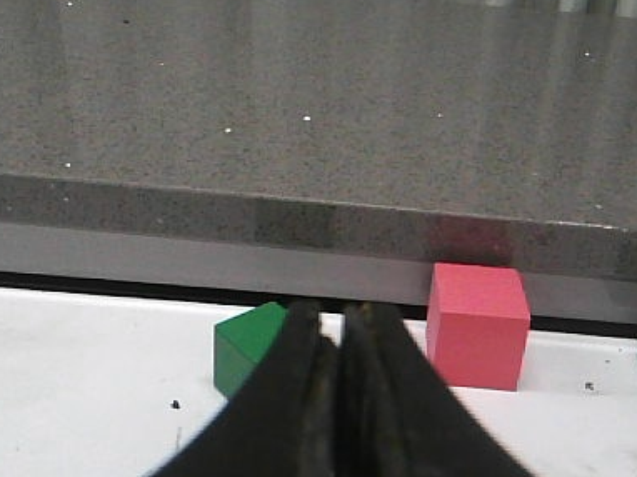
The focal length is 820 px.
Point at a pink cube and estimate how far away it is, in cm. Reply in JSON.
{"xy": [477, 304], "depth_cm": 53.7}
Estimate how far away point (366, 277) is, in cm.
60.5
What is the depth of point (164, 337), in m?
0.57
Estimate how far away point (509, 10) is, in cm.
112.4
